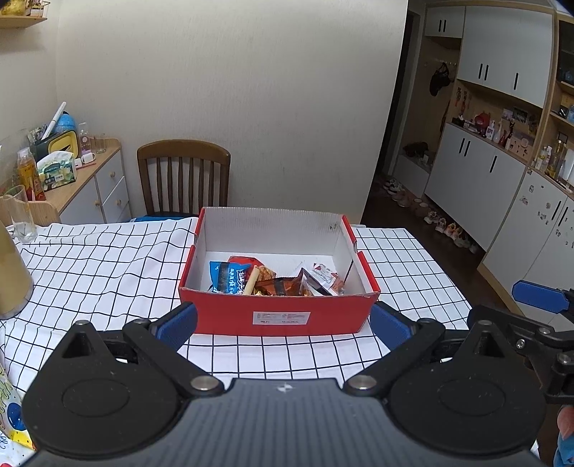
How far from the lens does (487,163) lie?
5.432 feet

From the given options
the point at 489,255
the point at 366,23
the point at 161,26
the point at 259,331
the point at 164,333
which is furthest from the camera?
the point at 489,255

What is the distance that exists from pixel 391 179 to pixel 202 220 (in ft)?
9.487

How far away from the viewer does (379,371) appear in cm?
6.4

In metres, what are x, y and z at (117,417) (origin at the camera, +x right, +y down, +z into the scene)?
(-0.036, 0.038, 0.040)

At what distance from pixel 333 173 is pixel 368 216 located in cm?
110.6

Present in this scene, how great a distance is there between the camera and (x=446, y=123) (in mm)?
2038

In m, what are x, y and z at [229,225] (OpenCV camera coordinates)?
(-0.105, -0.028, 0.517)

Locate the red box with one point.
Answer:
[277,317]

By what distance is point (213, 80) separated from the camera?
0.956 metres

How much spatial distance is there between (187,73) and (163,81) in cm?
11.0

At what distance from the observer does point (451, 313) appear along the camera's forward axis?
0.474m

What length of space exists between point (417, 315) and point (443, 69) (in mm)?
3094

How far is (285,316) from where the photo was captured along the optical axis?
14.57 inches

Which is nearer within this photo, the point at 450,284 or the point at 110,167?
the point at 450,284

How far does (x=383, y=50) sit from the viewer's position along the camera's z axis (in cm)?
96.7

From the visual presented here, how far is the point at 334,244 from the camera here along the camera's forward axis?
56.6cm

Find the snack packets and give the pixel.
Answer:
(273, 278)

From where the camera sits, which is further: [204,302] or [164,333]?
[204,302]

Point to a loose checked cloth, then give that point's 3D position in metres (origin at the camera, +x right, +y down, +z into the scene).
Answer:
(107, 273), at (-0.353, 0.068, 0.453)
